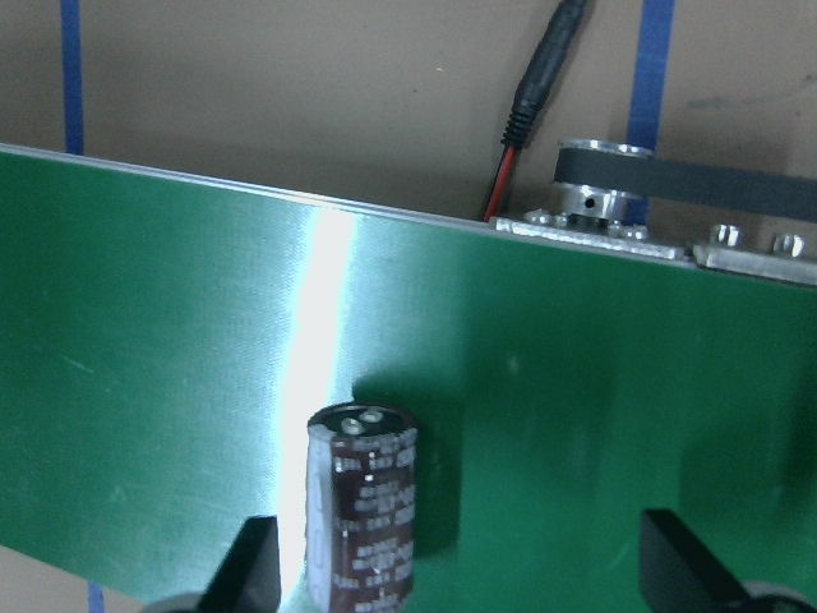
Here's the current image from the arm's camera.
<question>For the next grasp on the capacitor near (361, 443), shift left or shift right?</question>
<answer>Left</answer>
